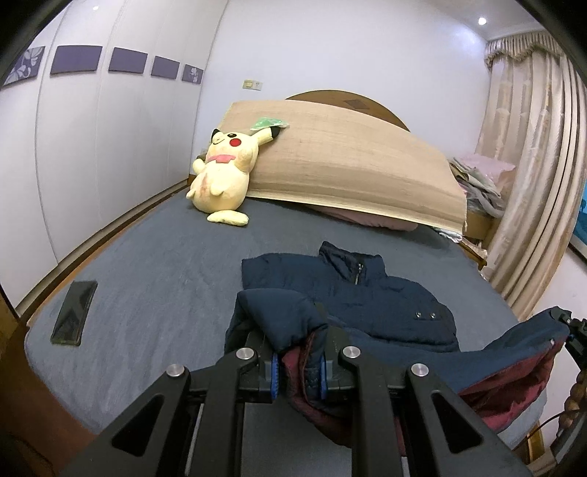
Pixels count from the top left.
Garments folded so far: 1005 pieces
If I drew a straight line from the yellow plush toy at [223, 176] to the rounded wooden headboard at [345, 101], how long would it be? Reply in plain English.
The distance of the yellow plush toy at [223, 176] from the rounded wooden headboard at [345, 101] is about 1.525 m.
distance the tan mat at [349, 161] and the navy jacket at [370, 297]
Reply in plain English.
The distance of the tan mat at [349, 161] from the navy jacket at [370, 297] is about 0.543 m.
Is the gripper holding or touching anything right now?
Yes, the gripper is holding part of a dark navy garment with a dark red lining.
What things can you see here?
Bed, navy jacket, yellow plush toy, headboard, phone-like dark object, wardrobe, curtains, grippers
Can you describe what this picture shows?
A dark navy jacket is spread on a grey-blue bed and partly lifted by grippers, with a yellow plush toy near the tan headboard and white wardrobe doors to the left.
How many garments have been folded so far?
1005 pieces
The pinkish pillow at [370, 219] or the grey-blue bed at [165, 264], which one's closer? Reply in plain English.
Depth-wise, of the grey-blue bed at [165, 264] and the pinkish pillow at [370, 219], the nearer is the grey-blue bed.
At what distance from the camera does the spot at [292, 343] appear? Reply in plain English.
The spot at [292, 343] appears at a camera distance of 0.085 m.
